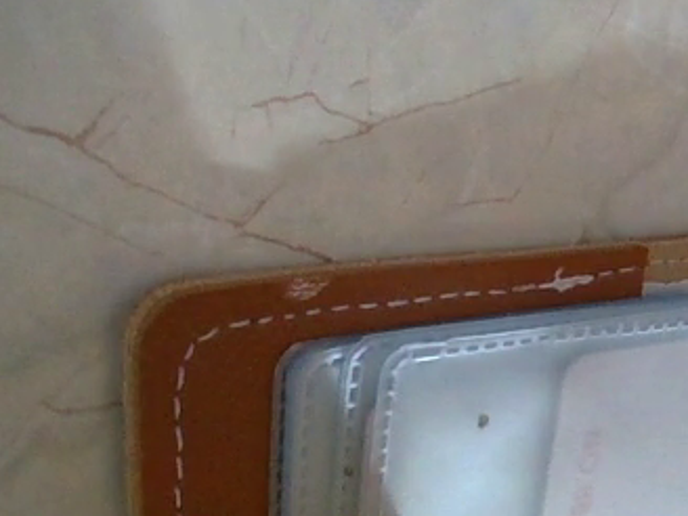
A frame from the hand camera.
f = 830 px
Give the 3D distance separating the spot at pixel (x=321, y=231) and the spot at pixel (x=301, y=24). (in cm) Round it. Roughly 2 cm.
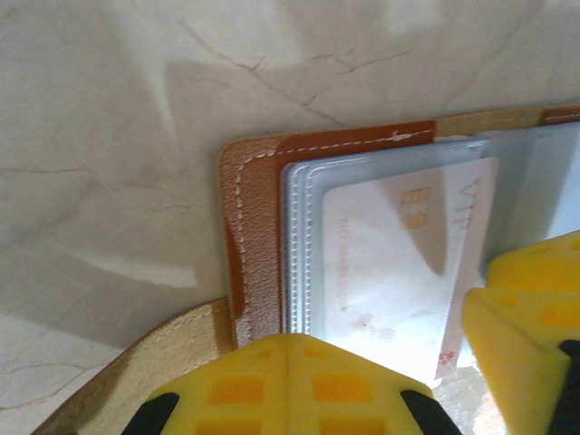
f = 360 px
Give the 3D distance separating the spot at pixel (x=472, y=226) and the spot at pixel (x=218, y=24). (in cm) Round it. Roughly 9 cm.
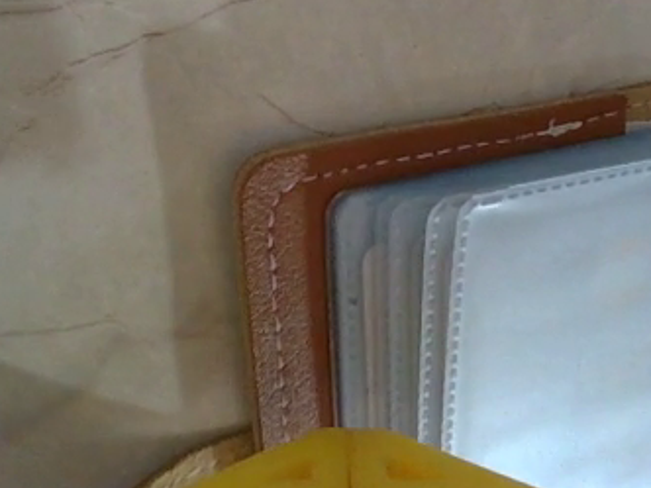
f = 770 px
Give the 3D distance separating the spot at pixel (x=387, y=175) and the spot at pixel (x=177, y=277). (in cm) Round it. Roughly 3 cm.
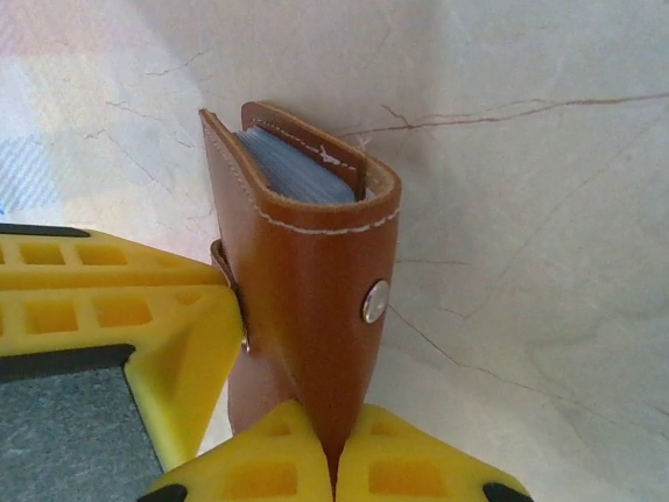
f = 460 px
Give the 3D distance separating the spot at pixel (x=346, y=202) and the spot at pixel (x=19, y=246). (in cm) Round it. Roughly 7 cm.
